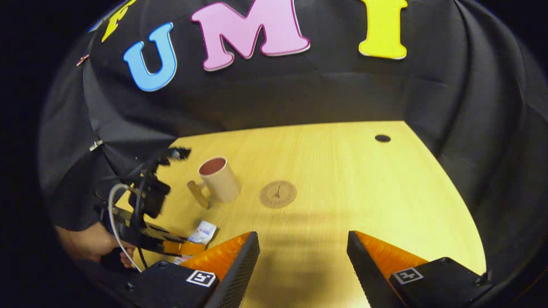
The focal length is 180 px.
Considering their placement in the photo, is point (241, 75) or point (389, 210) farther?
point (241, 75)

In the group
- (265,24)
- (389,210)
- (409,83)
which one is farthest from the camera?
(409,83)

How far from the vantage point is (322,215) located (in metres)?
0.320

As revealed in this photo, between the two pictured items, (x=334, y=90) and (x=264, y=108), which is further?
(x=264, y=108)

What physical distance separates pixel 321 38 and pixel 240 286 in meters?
0.621

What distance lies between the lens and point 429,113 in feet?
1.609

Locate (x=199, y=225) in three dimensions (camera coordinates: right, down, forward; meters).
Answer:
(-0.179, 0.186, 0.360)

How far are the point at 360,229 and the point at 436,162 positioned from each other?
12.57 inches

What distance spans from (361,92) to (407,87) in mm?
186

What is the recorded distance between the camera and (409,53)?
0.367 meters

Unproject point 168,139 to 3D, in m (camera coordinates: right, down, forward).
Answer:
(-0.585, -0.094, 0.854)

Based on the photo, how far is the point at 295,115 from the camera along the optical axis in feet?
2.164

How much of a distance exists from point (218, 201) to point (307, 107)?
1.527 feet

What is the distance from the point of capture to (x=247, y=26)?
41.5cm

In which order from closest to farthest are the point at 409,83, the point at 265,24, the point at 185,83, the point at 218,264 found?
the point at 218,264, the point at 265,24, the point at 409,83, the point at 185,83

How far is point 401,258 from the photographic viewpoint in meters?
0.072

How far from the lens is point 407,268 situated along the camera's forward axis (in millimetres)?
59

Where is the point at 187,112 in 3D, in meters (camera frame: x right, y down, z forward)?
(-0.388, -0.208, 0.709)

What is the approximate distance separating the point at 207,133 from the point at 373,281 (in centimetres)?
85.8

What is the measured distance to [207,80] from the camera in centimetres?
57.7

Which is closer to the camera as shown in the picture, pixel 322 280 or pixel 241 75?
pixel 322 280

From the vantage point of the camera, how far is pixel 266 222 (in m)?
0.341

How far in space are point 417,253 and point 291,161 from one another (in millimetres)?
414
